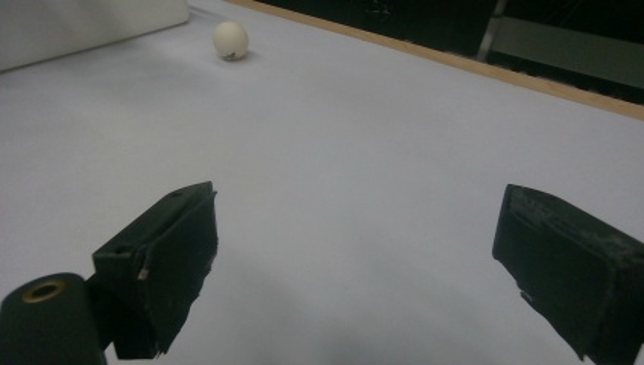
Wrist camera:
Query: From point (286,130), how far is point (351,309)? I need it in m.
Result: Looks like 0.164 metres.
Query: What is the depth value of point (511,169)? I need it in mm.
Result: It's roughly 255 millimetres from the lens.
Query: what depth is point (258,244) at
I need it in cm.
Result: It's about 19.3 centimetres away.
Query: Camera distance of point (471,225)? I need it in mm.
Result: I'd say 211 millimetres.
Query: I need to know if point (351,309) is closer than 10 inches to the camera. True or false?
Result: true
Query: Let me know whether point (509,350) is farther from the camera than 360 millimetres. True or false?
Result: false
